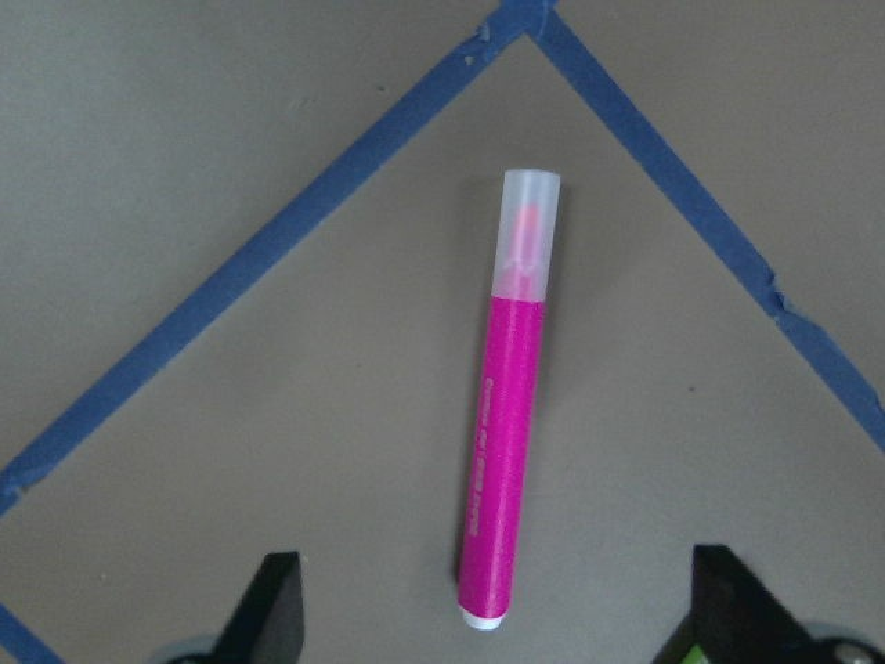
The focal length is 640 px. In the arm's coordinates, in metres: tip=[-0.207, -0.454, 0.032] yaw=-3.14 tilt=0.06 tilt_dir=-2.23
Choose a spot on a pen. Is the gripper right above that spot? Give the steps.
Pen: at (505, 472)
Going straight down, the gripper lands at: (482, 526)
Error right in the image ≈ 0.006 m
Error up in the image ≈ 0.016 m
Image right, in the arm's axes = (cos(yaw), sin(yaw)) = (cos(-3.14), sin(-3.14)) = (-1.000, -0.002)
Image up, in the arm's axes = (-sin(yaw), cos(yaw)) = (0.002, -1.000)
Move = error right · image right + error up · image up = 0.006 · (-1.000, -0.002) + 0.016 · (0.002, -1.000) = (-0.006, -0.016) m
New position = tip + move = (-0.207, -0.454) + (-0.006, -0.016) = (-0.213, -0.470) m
Distance to move = √((-0.006)² + (-0.016)²) = 0.017 m
Lined up (within 0.02 m)? 0.017 < 0.02, so yes
